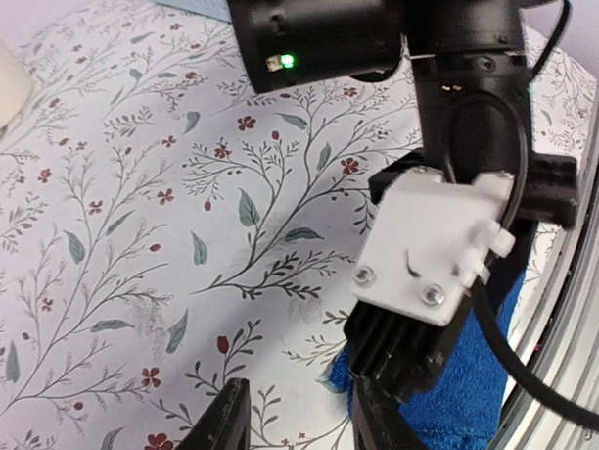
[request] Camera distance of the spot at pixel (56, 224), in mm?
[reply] 227 millimeters
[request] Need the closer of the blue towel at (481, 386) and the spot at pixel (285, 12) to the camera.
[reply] the spot at pixel (285, 12)
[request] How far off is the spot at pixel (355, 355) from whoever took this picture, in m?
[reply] 0.098 meters
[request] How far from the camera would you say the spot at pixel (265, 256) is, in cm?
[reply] 22.6 centimeters
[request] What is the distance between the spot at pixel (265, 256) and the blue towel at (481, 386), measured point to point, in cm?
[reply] 15.9 centimeters
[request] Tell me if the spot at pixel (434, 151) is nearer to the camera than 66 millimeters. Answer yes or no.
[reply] no
